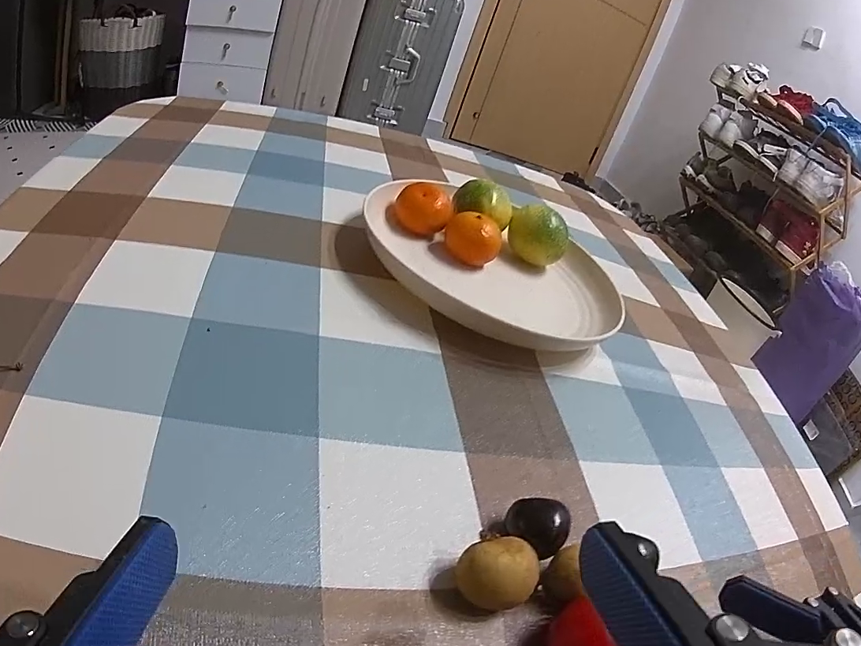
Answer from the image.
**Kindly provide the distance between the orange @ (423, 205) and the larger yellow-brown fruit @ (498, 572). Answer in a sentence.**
The actual distance between the orange @ (423, 205) and the larger yellow-brown fruit @ (498, 572) is close to 26.4 centimeters.

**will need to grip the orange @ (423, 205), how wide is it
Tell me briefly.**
The true width of the orange @ (423, 205) is 4.3 centimeters.

